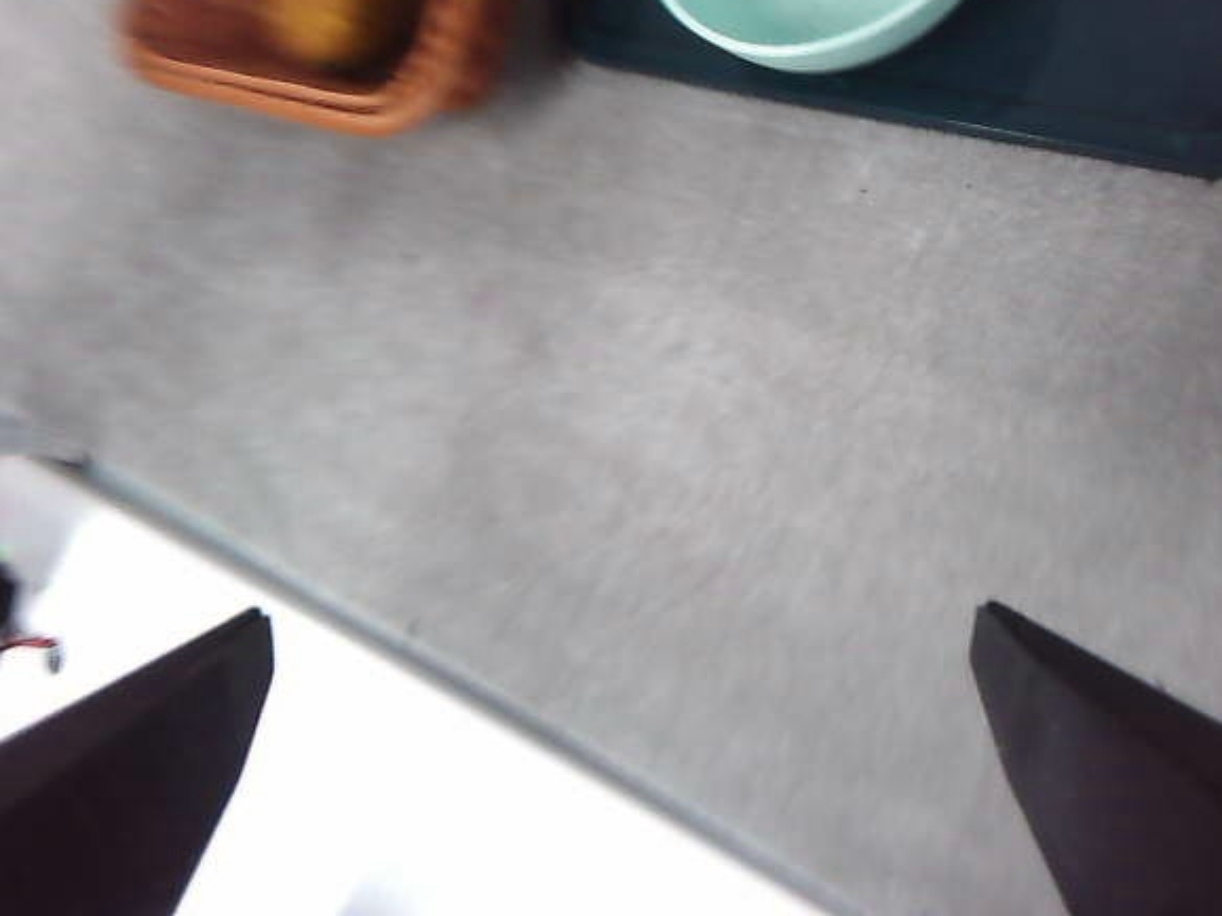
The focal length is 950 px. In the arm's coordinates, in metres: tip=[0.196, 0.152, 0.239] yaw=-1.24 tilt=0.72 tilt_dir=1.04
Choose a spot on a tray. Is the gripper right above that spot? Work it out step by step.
Tray: pixel (1155, 51)
Where the gripper would land: (948, 587)
Offset right in the picture ≈ 0.069 m
Offset up in the picture ≈ 0.164 m
Picture right, in the arm's axes = (cos(yaw), sin(yaw)) = (cos(-1.24), sin(-1.24)) = (0.325, -0.946)
Picture up, in the arm's axes = (-sin(yaw), cos(yaw)) = (0.946, 0.325)
Move = offset right · picture right + offset up · picture up = 0.069 · (0.325, -0.946) + 0.164 · (0.946, 0.325) = (0.178, -0.012) m
Goal = tip + move = (0.196, 0.152) + (0.178, -0.012) = (0.374, 0.140) m
Distance to move = √(0.178² + (-0.012)²) = 0.178 m
Lined up (within 0.02 m)? 0.178 ≥ 0.02, so no
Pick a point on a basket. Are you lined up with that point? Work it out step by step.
Basket: pixel (440, 51)
Where the gripper would land: (948, 587)
Offset right in the picture ≈ -0.156 m
Offset up in the picture ≈ 0.189 m
Picture right, in the arm's axes = (cos(yaw), sin(yaw)) = (cos(-1.24), sin(-1.24)) = (0.325, -0.946)
Picture up, in the arm's axes = (-sin(yaw), cos(yaw)) = (0.946, 0.325)
Move = offset right · picture right + offset up · picture up = -0.156 · (0.325, -0.946) + 0.189 · (0.946, 0.325) = (0.128, 0.209) m
Goal = tip + move = (0.196, 0.152) + (0.128, 0.209) = (0.324, 0.361) m
Distance to move = √(0.128² + 0.209²) = 0.245 m
Lined up (within 0.02 m)? 0.245 ≥ 0.02, so no
